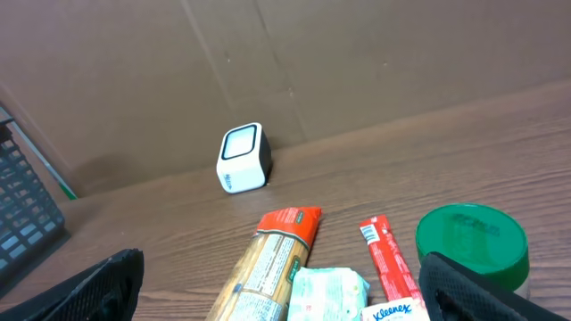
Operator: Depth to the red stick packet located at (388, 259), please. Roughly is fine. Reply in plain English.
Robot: Its depth is about 12 inches.
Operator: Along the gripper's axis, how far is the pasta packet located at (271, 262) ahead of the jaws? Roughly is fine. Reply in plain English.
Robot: Approx. 7 inches.
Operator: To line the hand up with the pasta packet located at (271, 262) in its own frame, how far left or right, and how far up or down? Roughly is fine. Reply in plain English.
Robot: The alignment correction needed for the pasta packet located at (271, 262) in the gripper frame is 1 inch to the left and 6 inches down.
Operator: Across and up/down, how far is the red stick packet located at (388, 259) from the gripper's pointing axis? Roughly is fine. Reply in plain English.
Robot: The sideways and vertical offset from the gripper's axis to the red stick packet located at (388, 259) is 4 inches to the right and 6 inches down.
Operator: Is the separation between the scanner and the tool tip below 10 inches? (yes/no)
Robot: No.
